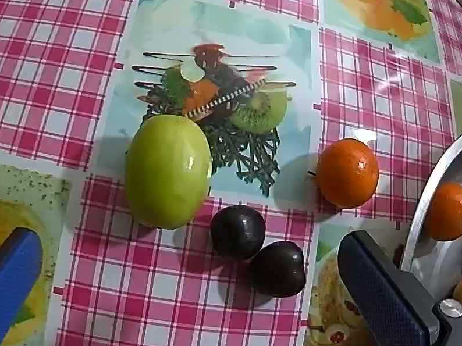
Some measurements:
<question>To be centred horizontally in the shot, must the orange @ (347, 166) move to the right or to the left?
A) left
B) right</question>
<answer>A</answer>
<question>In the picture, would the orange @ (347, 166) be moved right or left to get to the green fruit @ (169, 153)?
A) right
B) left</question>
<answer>B</answer>
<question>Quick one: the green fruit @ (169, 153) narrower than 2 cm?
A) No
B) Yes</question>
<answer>A</answer>
